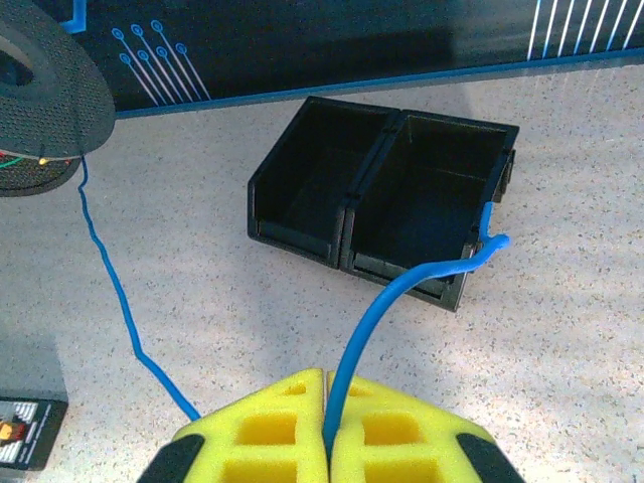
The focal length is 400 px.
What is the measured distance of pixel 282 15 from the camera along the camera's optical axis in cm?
53.8

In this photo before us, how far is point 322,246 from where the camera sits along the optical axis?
40.4cm

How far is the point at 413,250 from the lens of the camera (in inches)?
16.49

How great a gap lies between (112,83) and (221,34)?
255mm

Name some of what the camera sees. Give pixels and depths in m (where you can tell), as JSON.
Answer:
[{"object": "spool", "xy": [45, 92], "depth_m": 0.329}, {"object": "black two-compartment bin", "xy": [387, 196], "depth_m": 0.435}, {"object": "table", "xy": [89, 292], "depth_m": 0.515}, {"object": "blue cable", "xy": [403, 287]}]

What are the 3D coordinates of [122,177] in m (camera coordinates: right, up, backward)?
(-0.319, 0.108, -0.621)

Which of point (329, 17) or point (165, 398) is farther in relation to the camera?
point (329, 17)

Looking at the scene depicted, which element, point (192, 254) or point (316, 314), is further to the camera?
point (192, 254)

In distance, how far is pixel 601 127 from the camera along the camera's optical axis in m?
0.44

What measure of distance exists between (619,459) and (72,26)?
850 millimetres

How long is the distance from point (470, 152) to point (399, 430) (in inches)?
15.46

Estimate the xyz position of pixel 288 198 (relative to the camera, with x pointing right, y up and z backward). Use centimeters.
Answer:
(-4.3, 5.7, -48.4)

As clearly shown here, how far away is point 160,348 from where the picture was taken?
443 millimetres

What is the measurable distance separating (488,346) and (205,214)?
0.38m

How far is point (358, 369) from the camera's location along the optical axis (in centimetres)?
37.4

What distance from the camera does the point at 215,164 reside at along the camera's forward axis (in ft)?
1.90

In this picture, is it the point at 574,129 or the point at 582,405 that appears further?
the point at 574,129

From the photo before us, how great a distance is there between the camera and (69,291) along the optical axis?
52.6 centimetres
